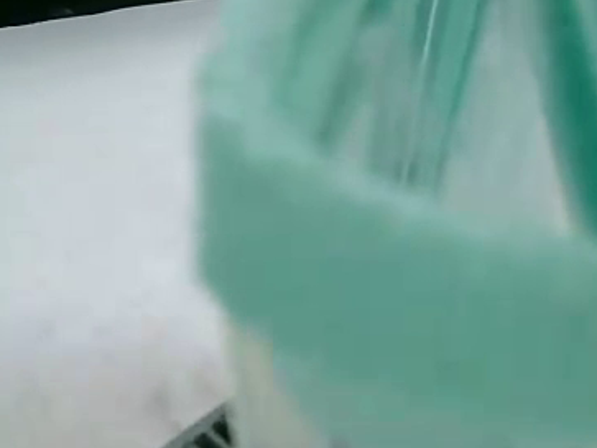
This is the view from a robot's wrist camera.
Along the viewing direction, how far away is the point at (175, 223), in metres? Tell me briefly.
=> The point at (175, 223) is at a depth of 0.332 m.
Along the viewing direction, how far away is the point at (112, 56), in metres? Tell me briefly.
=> The point at (112, 56) is at a depth of 0.428 m.
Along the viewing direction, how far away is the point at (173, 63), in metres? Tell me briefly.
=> The point at (173, 63) is at a depth of 0.422 m.
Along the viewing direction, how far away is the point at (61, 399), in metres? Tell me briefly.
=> The point at (61, 399) is at a depth of 0.271 m.
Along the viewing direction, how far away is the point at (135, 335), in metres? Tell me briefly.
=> The point at (135, 335) is at a depth of 0.290 m.
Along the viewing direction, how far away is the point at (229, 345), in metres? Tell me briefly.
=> The point at (229, 345) is at a depth of 0.272 m.
